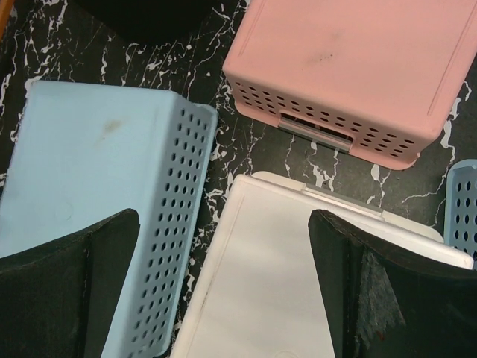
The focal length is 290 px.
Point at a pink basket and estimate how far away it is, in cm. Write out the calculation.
Position in the image: (361, 77)
Edge pixels: (231, 84), (461, 84)
Span in the image = 461 − 231 = 230 px
Actual span ≈ 19.3 cm
Depth = focal length × actual span ÷ span in the image = 290 × 19.3 ÷ 230 = 24.3 cm
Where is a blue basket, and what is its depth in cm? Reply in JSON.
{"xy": [101, 151], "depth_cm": 28.7}
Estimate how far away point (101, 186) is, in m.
0.285
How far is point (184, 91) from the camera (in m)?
0.372
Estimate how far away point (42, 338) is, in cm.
7.3
